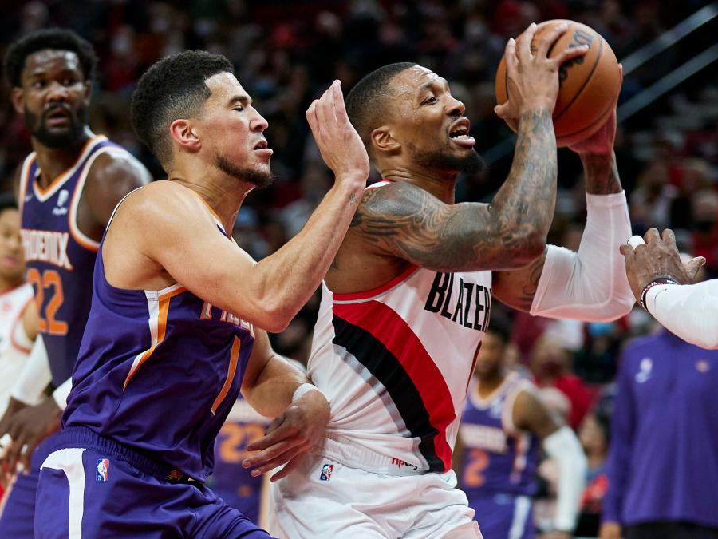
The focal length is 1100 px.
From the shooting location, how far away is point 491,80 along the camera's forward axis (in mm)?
13201

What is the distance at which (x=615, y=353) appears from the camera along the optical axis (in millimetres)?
10136

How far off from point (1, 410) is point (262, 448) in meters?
3.58

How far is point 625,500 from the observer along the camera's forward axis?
283 inches

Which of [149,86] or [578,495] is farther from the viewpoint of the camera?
[578,495]

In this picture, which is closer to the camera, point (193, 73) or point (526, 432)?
point (193, 73)

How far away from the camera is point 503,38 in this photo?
14039mm

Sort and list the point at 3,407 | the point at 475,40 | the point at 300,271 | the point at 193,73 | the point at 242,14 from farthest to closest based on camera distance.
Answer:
the point at 242,14
the point at 475,40
the point at 3,407
the point at 193,73
the point at 300,271

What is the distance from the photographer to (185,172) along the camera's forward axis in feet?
11.9

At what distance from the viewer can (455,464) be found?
778 centimetres

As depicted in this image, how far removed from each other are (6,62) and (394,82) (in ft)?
7.76

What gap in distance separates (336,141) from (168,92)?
2.43 feet

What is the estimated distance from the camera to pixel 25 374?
5.06 m

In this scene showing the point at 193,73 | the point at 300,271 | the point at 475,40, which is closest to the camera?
the point at 300,271

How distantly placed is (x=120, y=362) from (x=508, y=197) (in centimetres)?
134

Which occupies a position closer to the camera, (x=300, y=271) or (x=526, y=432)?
(x=300, y=271)

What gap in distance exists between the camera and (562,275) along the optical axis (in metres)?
4.34

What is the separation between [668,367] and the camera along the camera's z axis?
277 inches

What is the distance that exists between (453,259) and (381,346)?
1.47 feet

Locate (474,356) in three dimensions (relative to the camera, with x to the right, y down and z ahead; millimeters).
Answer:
(421, 318, 4007)

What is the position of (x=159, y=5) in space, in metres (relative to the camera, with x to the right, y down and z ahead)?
(-3.17, -4.18, 17.37)

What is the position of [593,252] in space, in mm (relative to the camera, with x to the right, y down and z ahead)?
(928, -66, 4336)

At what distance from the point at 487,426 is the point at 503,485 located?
434 mm
